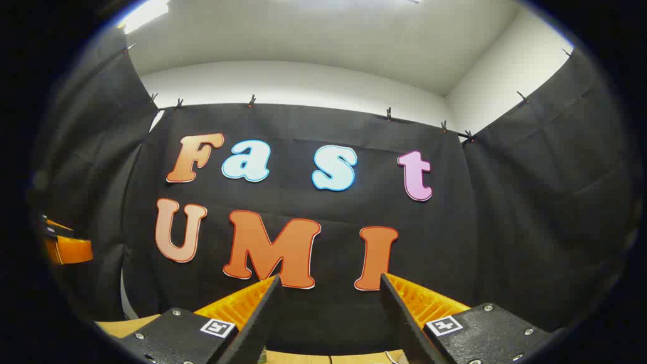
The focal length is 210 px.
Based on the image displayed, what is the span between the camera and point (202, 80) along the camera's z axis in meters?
1.586

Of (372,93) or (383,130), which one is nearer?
(383,130)

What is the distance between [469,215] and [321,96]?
157.1cm

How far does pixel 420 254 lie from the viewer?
0.674 m

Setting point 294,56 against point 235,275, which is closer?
point 235,275

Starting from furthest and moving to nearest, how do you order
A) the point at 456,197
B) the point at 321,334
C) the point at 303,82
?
the point at 303,82, the point at 456,197, the point at 321,334

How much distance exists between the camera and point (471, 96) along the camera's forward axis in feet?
5.219

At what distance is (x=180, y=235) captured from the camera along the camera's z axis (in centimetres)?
64.5

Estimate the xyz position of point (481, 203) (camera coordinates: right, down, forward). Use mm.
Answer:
(818, 100, 833)

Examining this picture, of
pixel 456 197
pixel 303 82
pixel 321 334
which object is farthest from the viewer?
pixel 303 82

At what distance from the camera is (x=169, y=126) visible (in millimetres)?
880

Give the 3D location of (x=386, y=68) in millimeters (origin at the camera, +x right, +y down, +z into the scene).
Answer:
(691, -1474, 1928)

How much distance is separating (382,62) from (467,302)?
8.040ft

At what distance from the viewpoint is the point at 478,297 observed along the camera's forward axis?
0.578 meters

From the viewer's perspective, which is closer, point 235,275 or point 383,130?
point 235,275

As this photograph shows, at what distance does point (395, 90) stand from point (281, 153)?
1.725 metres

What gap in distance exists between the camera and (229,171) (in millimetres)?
770

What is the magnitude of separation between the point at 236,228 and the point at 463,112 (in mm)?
2315

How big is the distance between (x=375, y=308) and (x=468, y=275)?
47.6 cm

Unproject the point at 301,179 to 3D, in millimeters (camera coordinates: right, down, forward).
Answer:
(-83, -13, 774)

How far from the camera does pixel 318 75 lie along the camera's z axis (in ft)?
6.157

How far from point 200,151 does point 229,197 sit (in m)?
0.321

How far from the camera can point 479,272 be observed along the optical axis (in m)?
0.658
